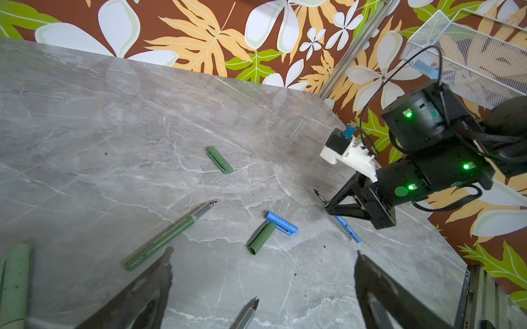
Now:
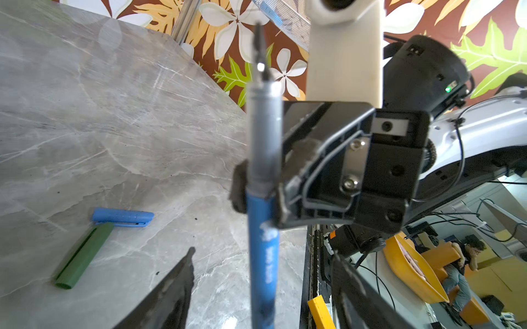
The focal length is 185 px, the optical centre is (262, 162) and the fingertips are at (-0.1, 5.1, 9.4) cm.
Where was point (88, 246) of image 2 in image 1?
[263, 233]
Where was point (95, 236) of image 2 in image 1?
[266, 228]
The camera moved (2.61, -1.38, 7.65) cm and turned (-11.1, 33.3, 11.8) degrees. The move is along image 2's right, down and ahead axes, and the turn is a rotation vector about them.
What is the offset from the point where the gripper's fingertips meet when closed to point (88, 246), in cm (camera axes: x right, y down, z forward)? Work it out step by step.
Same point in image 1: (263, 233)
Lens distortion: small
Without the rotation = (263, 233) rotated by (11.1, -33.3, -11.8) degrees = (160, 212)
Disparity in x = 160 − 88 = 72 px
Pixels from centre = 160 − 262 = -102 px
Depth = (focal length × move right − pixels from centre × move ahead) ÷ disparity = (185 × 2.61 − (-102) × 7.65) ÷ 72 = (482.85 − (-780.3)) ÷ 72 = 1263.15 ÷ 72 = 17.5 cm
Right of the camera ≈ -16.5 cm
Down from the camera ≈ 7.4 cm
From the fingertips = (right, down, depth) − fingertips = (-16.5, 7.4, 17.5) − (-0.1, 5.1, 9.4) = (-16.4, 2.3, 8.1) cm
Between the fingers? no
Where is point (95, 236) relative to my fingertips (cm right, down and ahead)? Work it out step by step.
Same point in image 1: (266, 228)
Lens distortion: small
Without the rotation = (266, 228) rotated by (11.1, -33.3, -11.8) degrees = (162, 205)
Disparity in x = 162 − 95 = 67 px
Pixels from centre = 162 − 262 = -100 px
Depth = (focal length × move right − pixels from centre × move ahead) ÷ disparity = (185 × 2.61 − (-100) × 7.65) ÷ 67 = (482.85 − (-765)) ÷ 67 = 1247.85 ÷ 67 = 18.6 cm
Right of the camera ≈ -16.8 cm
Down from the camera ≈ 7.0 cm
From the fingertips = (right, down, depth) − fingertips = (-16.8, 7.0, 18.6) − (-0.1, 5.1, 9.4) = (-16.7, 1.9, 9.2) cm
Between the fingers? no
